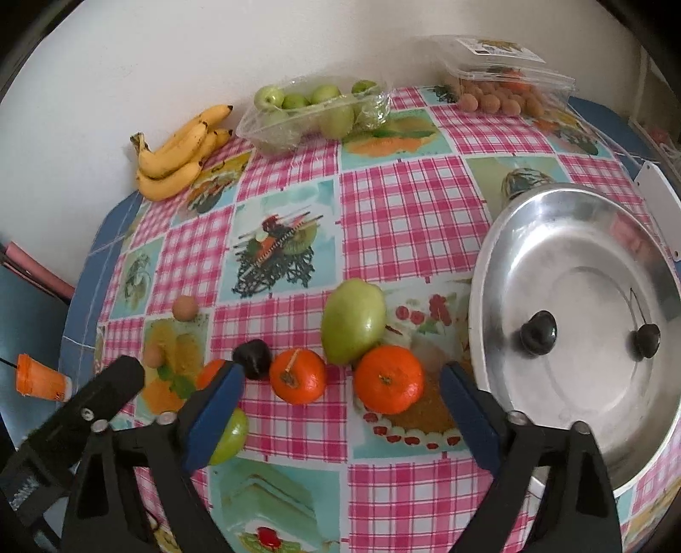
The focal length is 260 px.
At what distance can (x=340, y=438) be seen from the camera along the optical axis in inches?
5.95

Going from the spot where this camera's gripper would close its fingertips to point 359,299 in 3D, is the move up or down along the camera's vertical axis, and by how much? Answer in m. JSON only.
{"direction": "up", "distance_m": 0.032}

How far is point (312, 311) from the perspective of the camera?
0.193 metres

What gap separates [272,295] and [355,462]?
0.468 ft

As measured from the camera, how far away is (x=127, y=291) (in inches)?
11.49

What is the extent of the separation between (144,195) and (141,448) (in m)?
0.470

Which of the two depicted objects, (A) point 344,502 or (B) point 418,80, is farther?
(B) point 418,80

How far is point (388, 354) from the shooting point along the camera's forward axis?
136 millimetres

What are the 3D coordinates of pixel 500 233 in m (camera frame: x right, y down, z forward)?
(0.104, -0.038, 0.142)

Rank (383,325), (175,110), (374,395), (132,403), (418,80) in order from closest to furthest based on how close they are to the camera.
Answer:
(374,395) < (383,325) < (132,403) < (418,80) < (175,110)

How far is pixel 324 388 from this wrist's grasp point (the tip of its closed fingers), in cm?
3.5

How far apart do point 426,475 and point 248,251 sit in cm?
23.7

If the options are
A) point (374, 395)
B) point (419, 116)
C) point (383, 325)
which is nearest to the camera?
point (374, 395)

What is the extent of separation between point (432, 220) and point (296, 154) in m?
0.188

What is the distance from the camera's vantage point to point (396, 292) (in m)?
0.181

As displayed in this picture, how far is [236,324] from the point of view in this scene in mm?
210

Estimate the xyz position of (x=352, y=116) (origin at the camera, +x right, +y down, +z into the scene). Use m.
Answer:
(0.014, -0.185, 0.229)

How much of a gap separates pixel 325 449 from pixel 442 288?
13.6 cm

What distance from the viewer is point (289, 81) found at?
0.898 feet

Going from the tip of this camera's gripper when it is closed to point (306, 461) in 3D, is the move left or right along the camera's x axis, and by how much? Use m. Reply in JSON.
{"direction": "left", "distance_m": 0.023}

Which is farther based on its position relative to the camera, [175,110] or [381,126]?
[175,110]

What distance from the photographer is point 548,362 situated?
128 mm

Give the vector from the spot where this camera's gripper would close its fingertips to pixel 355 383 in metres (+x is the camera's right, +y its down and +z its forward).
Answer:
(0.008, 0.016, 0.013)

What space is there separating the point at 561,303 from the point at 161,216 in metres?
0.504

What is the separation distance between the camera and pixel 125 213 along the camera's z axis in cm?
42.2

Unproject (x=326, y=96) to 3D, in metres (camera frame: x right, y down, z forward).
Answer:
(-0.017, -0.257, 0.272)

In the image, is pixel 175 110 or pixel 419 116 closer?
pixel 419 116
